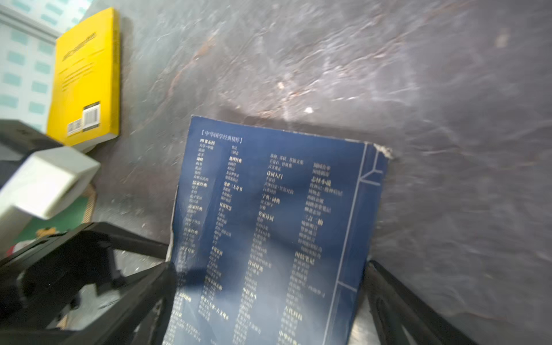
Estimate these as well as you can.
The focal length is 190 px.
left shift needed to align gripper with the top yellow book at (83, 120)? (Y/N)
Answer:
Y
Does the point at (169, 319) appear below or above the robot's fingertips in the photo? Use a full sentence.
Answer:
In the photo, the point at (169, 319) is below the robot's fingertips.
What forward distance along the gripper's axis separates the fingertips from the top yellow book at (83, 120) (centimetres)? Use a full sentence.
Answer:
The axial distance from the jaws to the top yellow book at (83, 120) is 22.7 centimetres.
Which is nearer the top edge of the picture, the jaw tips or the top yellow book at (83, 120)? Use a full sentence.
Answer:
The top yellow book at (83, 120) is nearer the top of the picture than the jaw tips.
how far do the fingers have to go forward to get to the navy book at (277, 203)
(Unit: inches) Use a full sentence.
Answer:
The remaining forward travel before the fingers are even with the navy book at (277, 203) is 0.8 inches.
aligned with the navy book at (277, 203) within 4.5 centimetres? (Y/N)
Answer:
Y
